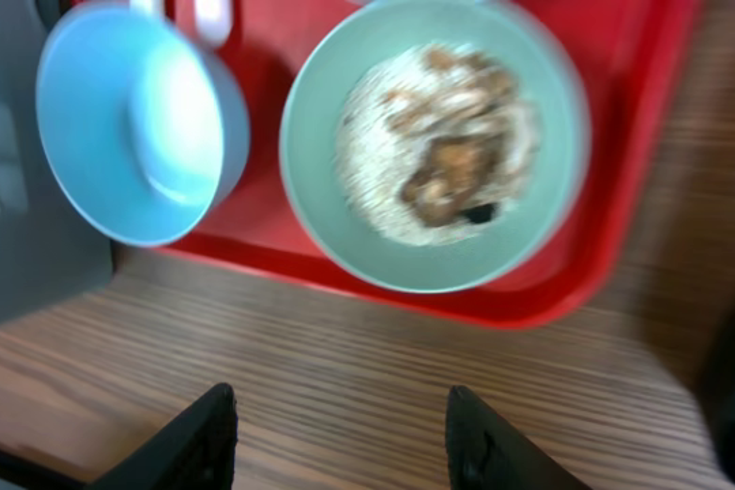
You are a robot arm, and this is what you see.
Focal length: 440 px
[INFO] the red tray near (624, 36) lateral position vs fingertips: Right by 12 centimetres
[INFO] the mint green bowl near (396, 25) lateral position vs fingertips: Right by 2 centimetres
[INFO] the pale blue bowl near (143, 189) lateral position vs fingertips: Left by 13 centimetres
